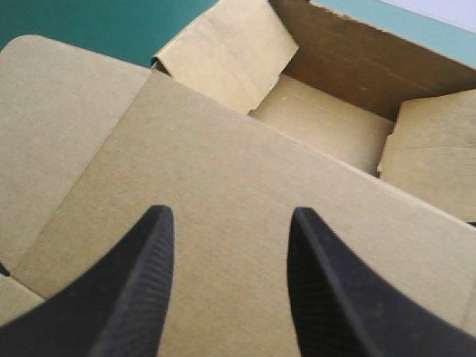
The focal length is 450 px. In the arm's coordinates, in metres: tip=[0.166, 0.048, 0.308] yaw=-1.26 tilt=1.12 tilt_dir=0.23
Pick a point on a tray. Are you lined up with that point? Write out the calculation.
Tray: pixel (336, 97)
Where the gripper would land if lowered straight down: below the image
Error right in the image ≈ 0.167 m
Error up in the image ≈ 0.319 m
Image right, in the arm's axes = (cos(yaw), sin(yaw)) = (cos(-1.26), sin(-1.26)) = (0.306, -0.952)
Image up, in the arm's axes = (-sin(yaw), cos(yaw)) = (0.952, 0.306)
Move = error right * image right + error up * image up = 0.167 * (0.306, -0.952) + 0.319 * (0.952, 0.306) = (0.355, -0.061) m
Target = tip + move = (0.166, 0.048) + (0.355, -0.061) = (0.521, -0.013) m
Length of the move = sqrt(0.355^2 + (-0.061)^2) = 0.360 m
Lined up (within 0.02 m)? 0.360 >= 0.02, so no
